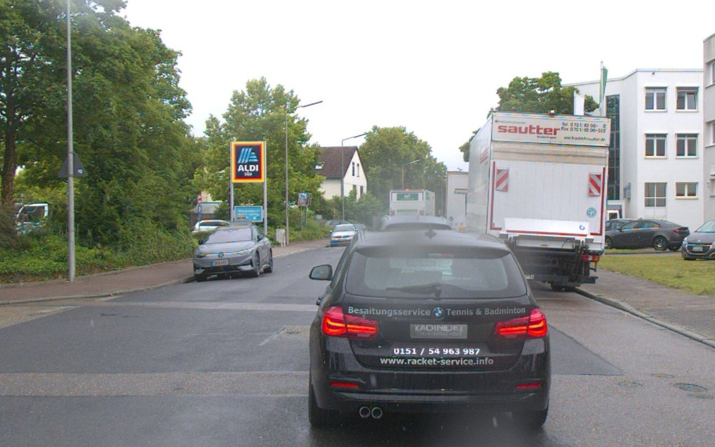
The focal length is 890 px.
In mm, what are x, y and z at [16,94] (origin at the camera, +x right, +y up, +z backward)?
(-8795, 3170, -23583)

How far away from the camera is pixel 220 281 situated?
25324mm

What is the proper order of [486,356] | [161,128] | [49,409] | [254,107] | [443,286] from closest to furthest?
[486,356] → [443,286] → [49,409] → [161,128] → [254,107]

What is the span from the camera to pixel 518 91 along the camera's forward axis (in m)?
76.5

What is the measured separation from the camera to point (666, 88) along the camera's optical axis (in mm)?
69966

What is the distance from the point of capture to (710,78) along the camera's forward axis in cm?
5611

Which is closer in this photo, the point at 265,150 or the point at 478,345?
the point at 478,345

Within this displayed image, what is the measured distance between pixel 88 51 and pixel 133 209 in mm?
5731

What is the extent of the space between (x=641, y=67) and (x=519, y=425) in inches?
2715

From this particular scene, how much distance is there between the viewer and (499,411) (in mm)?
5733

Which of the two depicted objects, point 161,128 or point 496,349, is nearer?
point 496,349

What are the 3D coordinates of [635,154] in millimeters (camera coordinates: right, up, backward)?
(22362, 5314, -70443)

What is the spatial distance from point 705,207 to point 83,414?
55.1 m

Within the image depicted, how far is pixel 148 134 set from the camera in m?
33.2

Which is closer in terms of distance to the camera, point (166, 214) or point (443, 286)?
point (443, 286)

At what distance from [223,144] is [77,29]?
4033cm

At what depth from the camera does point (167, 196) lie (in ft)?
120

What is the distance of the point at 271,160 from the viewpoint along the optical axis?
6802 centimetres

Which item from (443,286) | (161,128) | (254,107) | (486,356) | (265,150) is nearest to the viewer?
(486,356)

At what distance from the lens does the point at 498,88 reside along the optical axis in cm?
7497

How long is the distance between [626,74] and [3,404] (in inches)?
2791

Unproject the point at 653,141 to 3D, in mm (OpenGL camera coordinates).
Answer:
(23732, 6243, -70192)

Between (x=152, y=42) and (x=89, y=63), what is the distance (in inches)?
75.4
